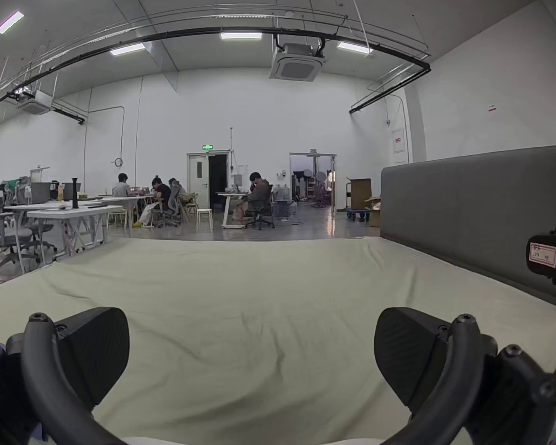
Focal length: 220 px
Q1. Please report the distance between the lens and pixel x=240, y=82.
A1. 6482 millimeters

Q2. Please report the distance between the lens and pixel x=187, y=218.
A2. 5196 millimeters

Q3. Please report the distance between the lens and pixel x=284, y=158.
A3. 7132 millimeters

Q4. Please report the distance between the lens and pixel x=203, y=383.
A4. 317 millimeters

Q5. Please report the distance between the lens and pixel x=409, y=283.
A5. 734 millimeters

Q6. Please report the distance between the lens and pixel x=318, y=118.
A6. 7090 millimeters

